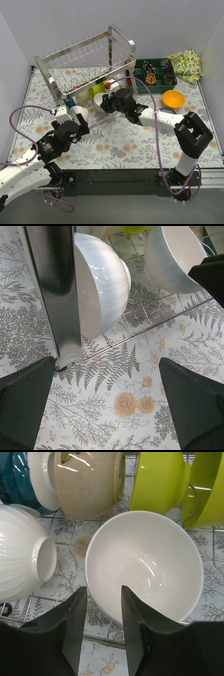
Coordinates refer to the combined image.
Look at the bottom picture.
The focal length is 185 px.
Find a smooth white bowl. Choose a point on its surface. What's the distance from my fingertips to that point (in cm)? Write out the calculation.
Where the fingertips would meet: at (103, 590), depth ~ 14.9 cm
Smooth white bowl: at (152, 560), depth ~ 21.2 cm
Forward = object depth - fingertip depth = 21.2 - 14.9 = 6.3 cm
Right of the fingertips ~ 5.5 cm
Down from the fingertips ~ -2.6 cm
Distance = sqrt(forward**2 + right**2 + down**2) = sqrt(6.3**2 + 5.5**2 + (-2.6)**2) = 8.8 cm
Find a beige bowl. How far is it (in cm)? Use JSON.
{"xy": [89, 479], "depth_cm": 19.9}
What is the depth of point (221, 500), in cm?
17.5
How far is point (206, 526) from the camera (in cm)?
21.3
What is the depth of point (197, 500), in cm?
24.9
